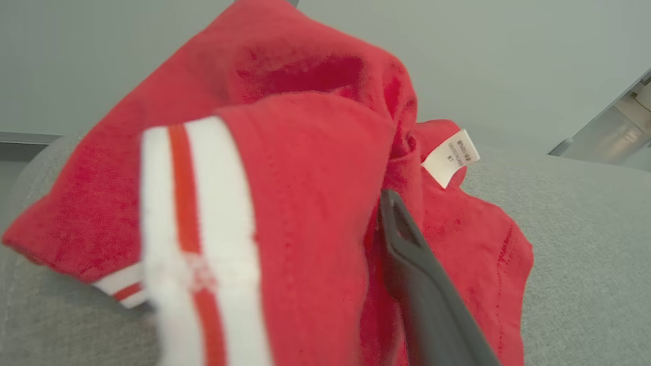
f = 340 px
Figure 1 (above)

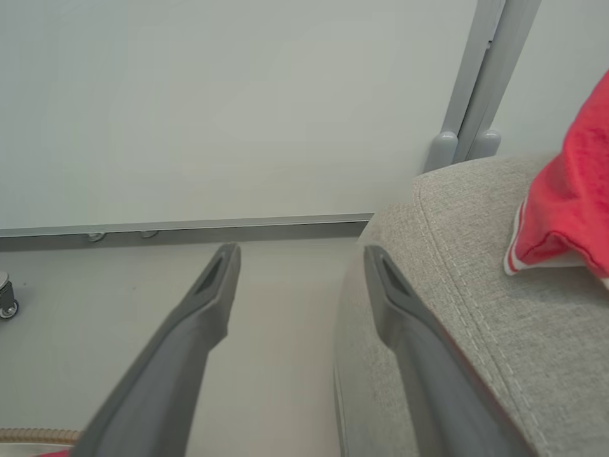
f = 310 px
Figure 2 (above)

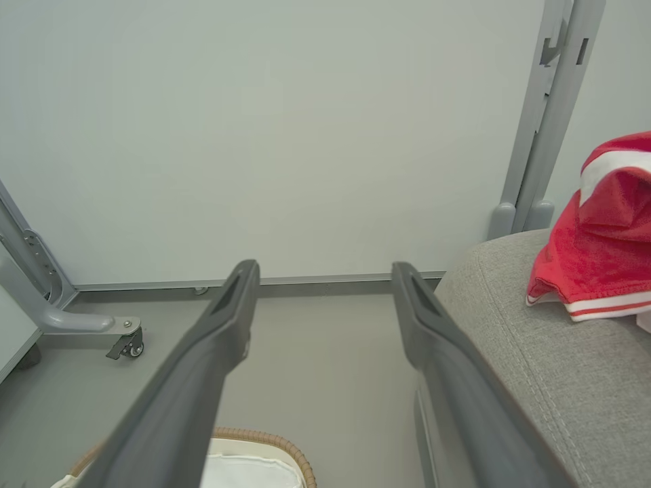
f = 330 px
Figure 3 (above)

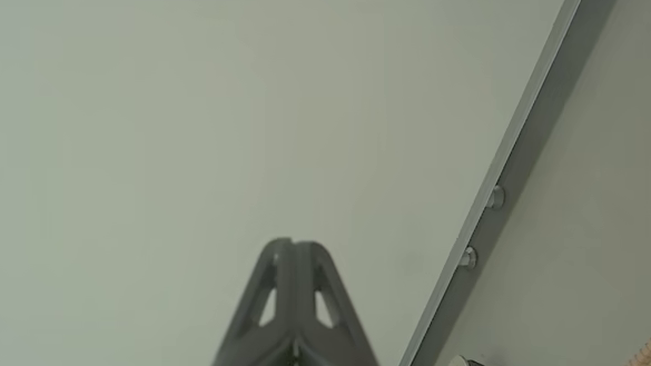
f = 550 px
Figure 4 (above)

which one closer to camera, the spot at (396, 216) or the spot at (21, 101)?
The spot at (21, 101).

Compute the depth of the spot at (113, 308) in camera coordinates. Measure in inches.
29.4 in.

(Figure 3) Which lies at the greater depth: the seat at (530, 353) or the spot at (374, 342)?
The spot at (374, 342).

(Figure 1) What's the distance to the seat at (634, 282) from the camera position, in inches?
9.8 in.

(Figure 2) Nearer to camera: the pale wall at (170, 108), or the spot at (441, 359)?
The spot at (441, 359).

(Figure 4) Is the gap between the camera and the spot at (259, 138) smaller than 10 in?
No.

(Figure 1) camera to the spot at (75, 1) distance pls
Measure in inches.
14.2 in.

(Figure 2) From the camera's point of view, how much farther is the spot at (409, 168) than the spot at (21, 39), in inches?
6.8 in.

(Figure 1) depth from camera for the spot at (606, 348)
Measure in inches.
7.5 in.

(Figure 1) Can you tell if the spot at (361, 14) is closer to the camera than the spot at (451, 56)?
Yes.

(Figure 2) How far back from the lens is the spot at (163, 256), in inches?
24.0 in.

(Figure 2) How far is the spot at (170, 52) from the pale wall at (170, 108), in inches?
2.9 in.

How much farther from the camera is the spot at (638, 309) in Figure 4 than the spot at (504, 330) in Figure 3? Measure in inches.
12.1 in.

